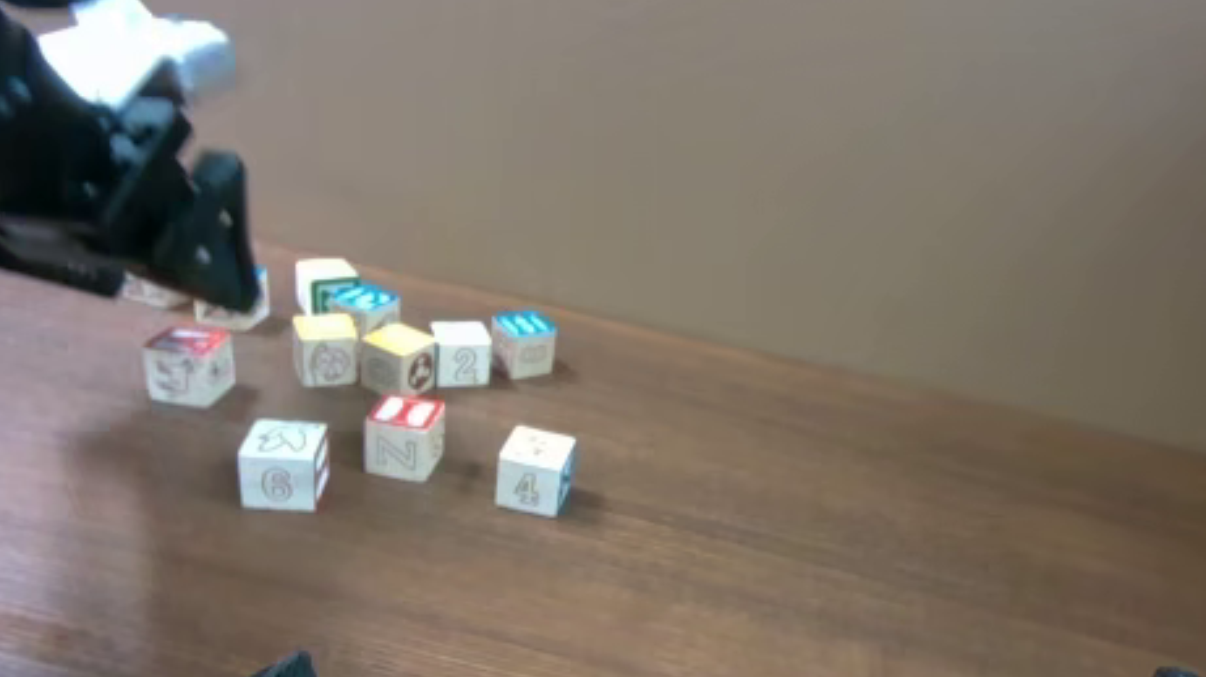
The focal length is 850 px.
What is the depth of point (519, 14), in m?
0.55
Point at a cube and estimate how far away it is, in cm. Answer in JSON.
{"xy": [281, 453], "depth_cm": 36.2}
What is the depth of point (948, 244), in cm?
58.8
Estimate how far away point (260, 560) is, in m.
0.34
